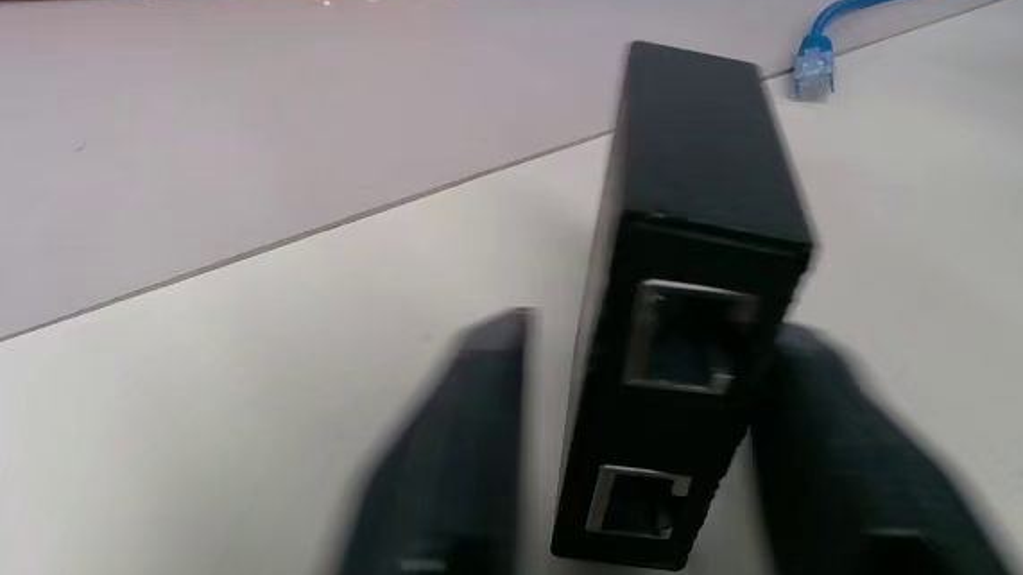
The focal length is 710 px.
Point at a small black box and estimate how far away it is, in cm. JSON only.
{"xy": [703, 240], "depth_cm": 7.0}
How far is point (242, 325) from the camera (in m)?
0.140
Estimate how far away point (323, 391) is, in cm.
12.6
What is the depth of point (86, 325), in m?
0.138
